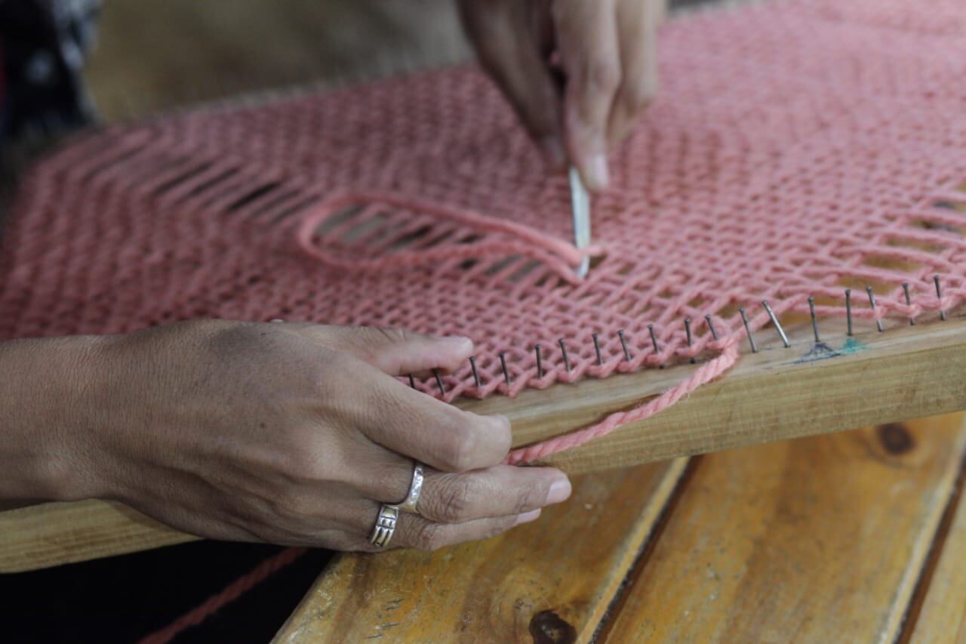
How much does the loop of pink yarn at (466, 217) measure along its longest side? No need to be exact. around 4 inches
I want to know how far the loop of pink yarn at (466, 217) is from the camera. No need to be exact. I'd estimate 21 inches.
